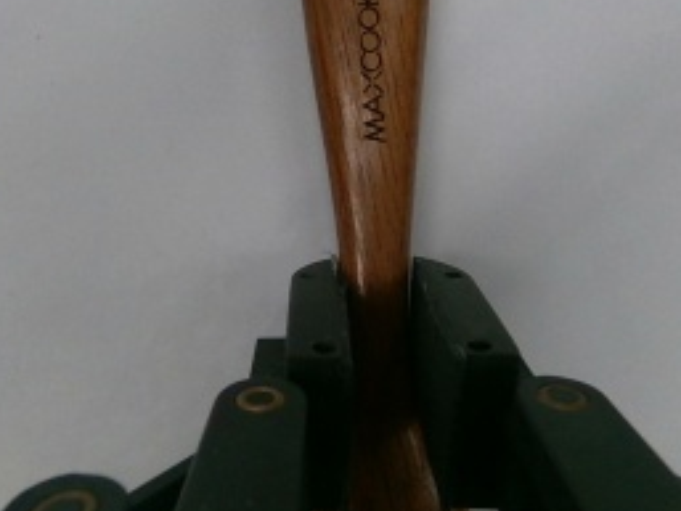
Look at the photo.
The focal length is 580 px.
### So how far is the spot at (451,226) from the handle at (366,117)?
3.3cm.

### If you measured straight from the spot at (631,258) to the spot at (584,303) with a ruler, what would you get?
1.3cm.

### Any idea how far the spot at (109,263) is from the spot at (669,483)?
9.7cm.

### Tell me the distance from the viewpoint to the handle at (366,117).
8.9cm.

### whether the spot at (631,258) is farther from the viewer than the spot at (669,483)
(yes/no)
Yes.

